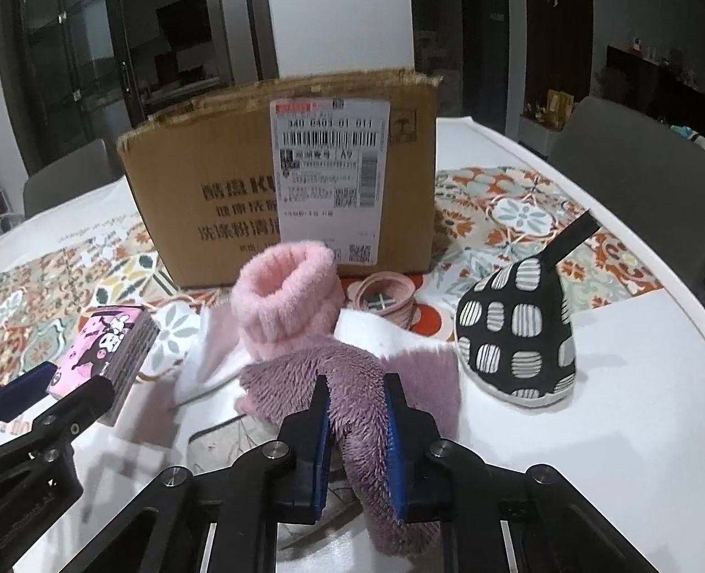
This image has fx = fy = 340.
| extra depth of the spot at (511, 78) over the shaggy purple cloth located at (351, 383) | 198.1 centimeters. |
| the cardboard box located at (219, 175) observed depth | 21.3 centimeters. |
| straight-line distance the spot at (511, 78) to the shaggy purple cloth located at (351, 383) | 289.5 centimeters. |
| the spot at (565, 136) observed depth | 46.8 centimeters. |
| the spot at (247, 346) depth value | 21.5 centimeters. |
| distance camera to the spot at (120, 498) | 14.3 centimeters. |
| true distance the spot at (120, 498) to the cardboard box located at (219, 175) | 22.6 centimeters. |
